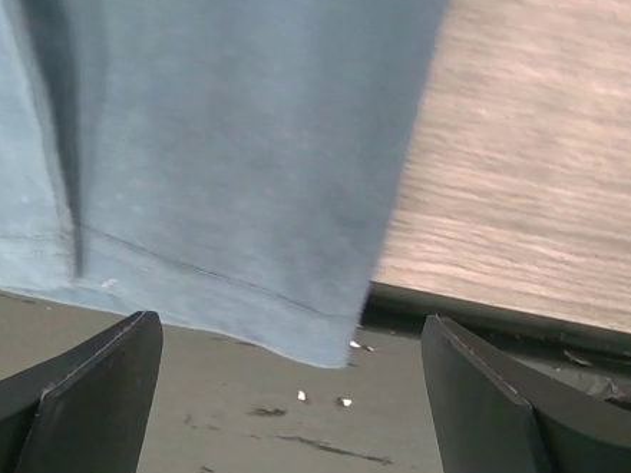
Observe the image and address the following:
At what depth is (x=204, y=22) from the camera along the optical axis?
178mm

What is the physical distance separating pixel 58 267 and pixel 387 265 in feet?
0.40

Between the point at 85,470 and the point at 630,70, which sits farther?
the point at 630,70

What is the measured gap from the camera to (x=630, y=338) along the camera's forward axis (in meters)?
0.21

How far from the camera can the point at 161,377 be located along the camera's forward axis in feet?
0.74

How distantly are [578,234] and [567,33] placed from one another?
6.6cm

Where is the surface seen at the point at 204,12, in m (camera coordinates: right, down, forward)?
(-0.035, -0.070, 0.177)

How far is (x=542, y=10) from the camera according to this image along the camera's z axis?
170 millimetres

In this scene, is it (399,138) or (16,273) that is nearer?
(399,138)

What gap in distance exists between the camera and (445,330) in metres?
0.13

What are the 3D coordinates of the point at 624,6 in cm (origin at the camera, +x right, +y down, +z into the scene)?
(9.0, -6.7, 16.9)

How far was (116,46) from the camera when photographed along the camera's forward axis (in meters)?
0.18

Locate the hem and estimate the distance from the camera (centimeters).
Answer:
(223,288), 20.9 centimeters

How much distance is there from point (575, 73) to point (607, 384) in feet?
0.38

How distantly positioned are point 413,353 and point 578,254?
6.9 centimetres

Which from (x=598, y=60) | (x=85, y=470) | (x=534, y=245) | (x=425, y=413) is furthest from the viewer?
(x=425, y=413)

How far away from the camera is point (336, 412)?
0.23 meters

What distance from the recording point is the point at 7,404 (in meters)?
0.08
